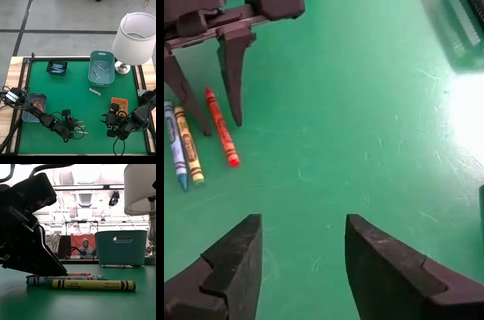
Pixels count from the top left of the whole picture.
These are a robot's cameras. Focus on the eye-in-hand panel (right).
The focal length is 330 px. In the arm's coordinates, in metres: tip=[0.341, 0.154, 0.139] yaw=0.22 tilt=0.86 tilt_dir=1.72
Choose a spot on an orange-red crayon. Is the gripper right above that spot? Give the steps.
Orange-red crayon: pixel (219, 126)
Spot straight below the gripper: (275, 298)
Gap right in the picture: about -0.052 m
Gap up in the picture: about 0.147 m
Picture right, in the arm's axes = (cos(yaw), sin(yaw)) = (cos(0.22), sin(0.22)) = (0.976, 0.218)
Picture up, in the arm's axes = (-sin(yaw), cos(yaw)) = (-0.218, 0.976)
Move = gap right * picture right + gap up * picture up = -0.052 * (0.976, 0.218) + 0.147 * (-0.218, 0.976) = (-0.083, 0.132) m
Goal = tip + move = (0.341, 0.154) + (-0.083, 0.132) = (0.258, 0.286) m
Length of the move = sqrt((-0.083)^2 + 0.132^2) = 0.156 m
Lined up (within 0.02 m)? 0.156 >= 0.02, so no
